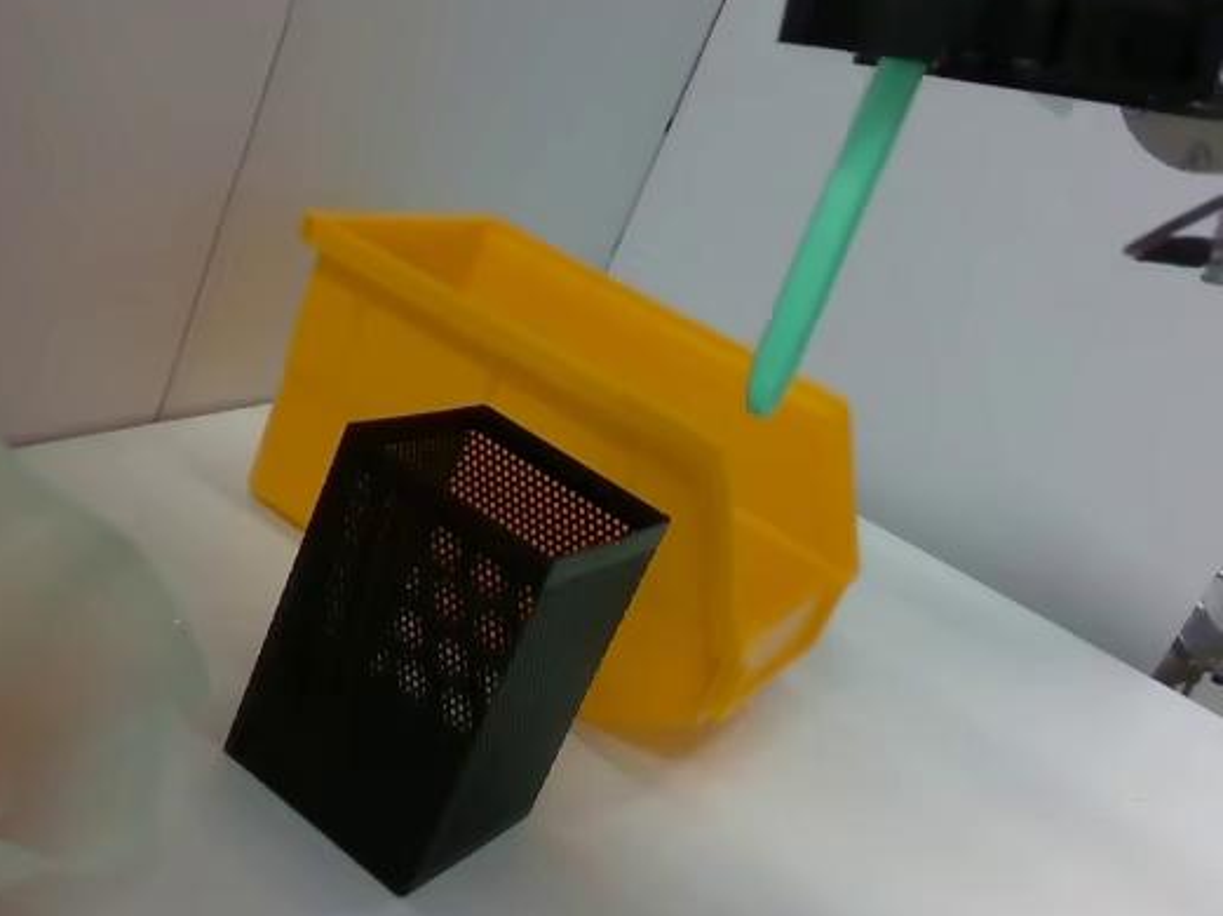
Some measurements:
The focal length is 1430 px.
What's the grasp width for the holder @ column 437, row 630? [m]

Around 0.096m across.

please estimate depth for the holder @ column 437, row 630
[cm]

37.3cm.

